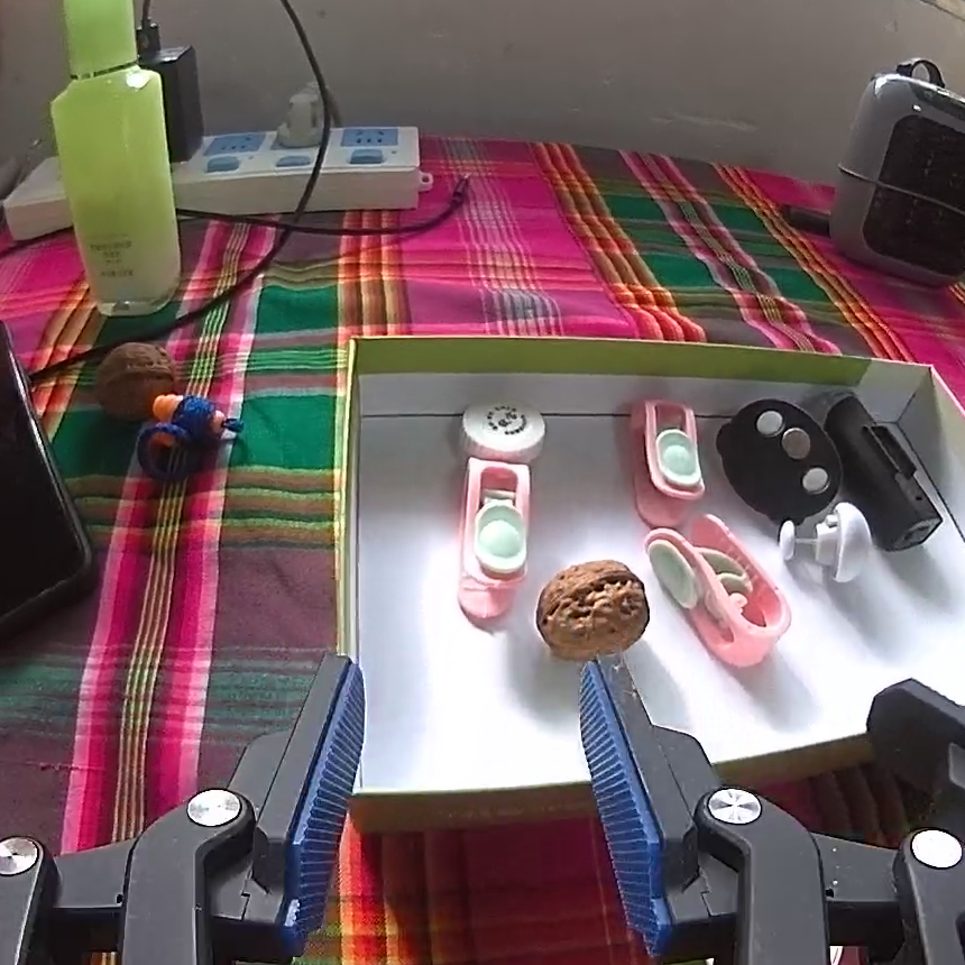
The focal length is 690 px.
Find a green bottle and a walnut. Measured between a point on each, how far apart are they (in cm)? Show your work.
Green bottle: at (111, 108), depth ~ 21.4 cm
Walnut: at (591, 609), depth ~ 17.3 cm
Gap in the image plane ~ 25.1 cm
Depth gap = 21.4 - 17.3 = 4.1 cm
Straight-line distance = sqrt(gap in the image plane**2 + depth gap**2) = sqrt(25.1**2 + 4.1**2) = 25.4 cm
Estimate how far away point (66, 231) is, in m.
0.339
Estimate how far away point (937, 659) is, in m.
0.194
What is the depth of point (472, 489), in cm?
19.7
